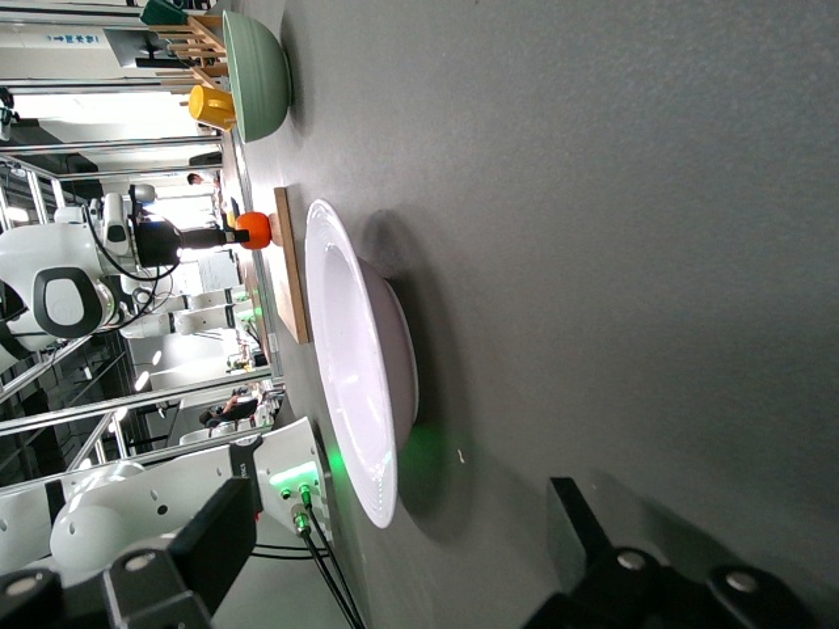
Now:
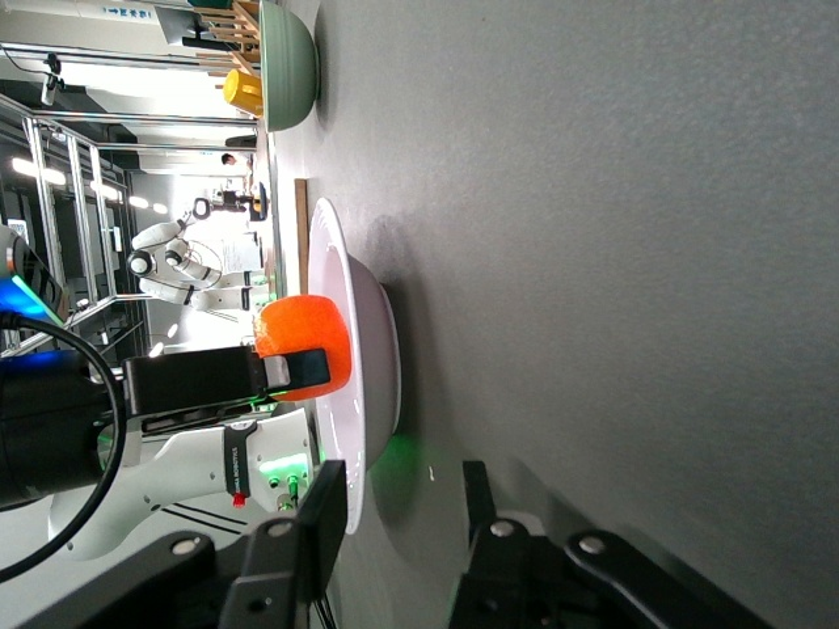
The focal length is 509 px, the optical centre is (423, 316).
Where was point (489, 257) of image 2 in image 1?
[506, 233]
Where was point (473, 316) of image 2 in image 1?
[494, 294]
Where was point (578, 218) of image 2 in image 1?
[601, 181]
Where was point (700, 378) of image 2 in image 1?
[747, 313]
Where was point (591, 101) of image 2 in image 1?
[604, 67]
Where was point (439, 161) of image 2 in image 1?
[440, 148]
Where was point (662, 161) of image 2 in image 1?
[687, 115]
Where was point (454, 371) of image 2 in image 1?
[477, 351]
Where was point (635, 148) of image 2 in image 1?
[656, 106]
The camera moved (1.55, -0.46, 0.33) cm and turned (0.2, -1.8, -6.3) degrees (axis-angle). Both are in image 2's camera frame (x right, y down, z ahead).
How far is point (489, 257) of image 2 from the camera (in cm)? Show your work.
In image 1: (506, 233)
Lens distortion: small
With the camera's turn undone = (506, 233) rotated by (-0.2, 1.8, 6.3) degrees = (531, 245)
Disparity in x = 531 - 489 = 42 px
Pixels from centre = 531 - 423 = 108 px
Depth = (focal length * move right - pixels from centre * move ahead) / disparity = (509 * 1.55 - 108 * 0.33) / 42 = (788.95 - 35.64) / 42 = 753.31 / 42 = 17.9 cm
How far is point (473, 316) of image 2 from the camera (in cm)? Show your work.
In image 1: (494, 294)
Lens distortion: small
With the camera's turn undone = (494, 294) rotated by (-0.2, 1.8, 6.3) degrees = (512, 305)
Disparity in x = 512 - 473 = 39 px
Pixels from centre = 512 - 423 = 89 px
Depth = (focal length * move right - pixels from centre * move ahead) / disparity = (509 * 1.55 - 89 * 0.33) / 39 = (788.95 - 29.37) / 39 = 759.58 / 39 = 19.5 cm
